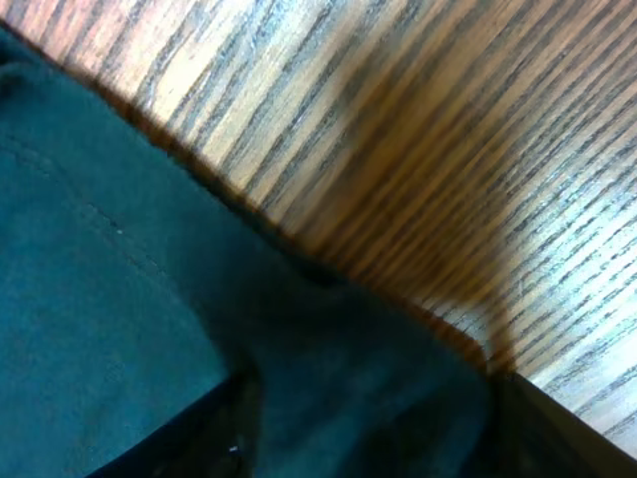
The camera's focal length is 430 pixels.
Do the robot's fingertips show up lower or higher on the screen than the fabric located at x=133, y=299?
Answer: lower
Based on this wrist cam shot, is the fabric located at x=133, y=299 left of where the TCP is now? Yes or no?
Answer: yes
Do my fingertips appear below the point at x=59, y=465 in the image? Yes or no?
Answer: no
